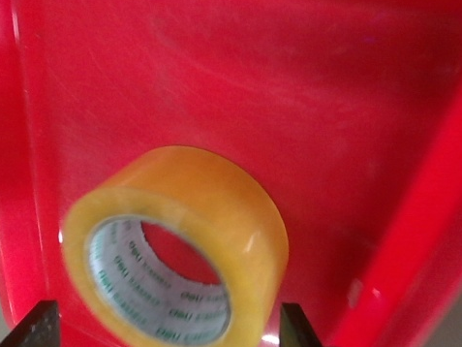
up or down in the picture so the gripper points at the tape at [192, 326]
Answer:
Down
The red tray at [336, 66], left of the hand or right of it?
Answer:
Right
Distance the end effector must still advance to come level with the tape?
Answer:
1.6 inches
Can you tell how far the red tray is from the camera?
Answer:
6.0 inches
